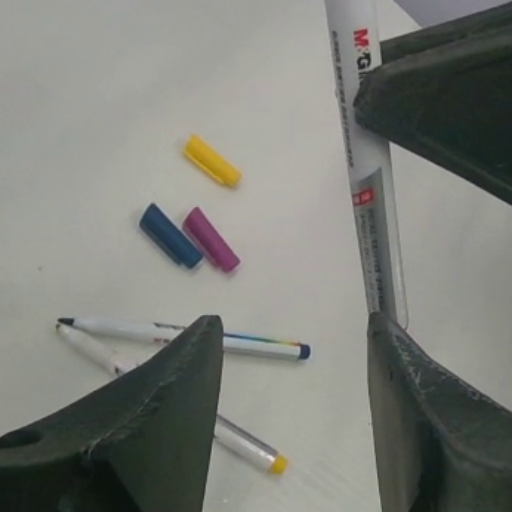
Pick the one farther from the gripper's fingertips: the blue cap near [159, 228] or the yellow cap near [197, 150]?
yellow cap
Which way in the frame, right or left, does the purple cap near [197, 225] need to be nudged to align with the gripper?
right
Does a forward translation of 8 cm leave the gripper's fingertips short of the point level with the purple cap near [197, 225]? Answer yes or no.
Yes.
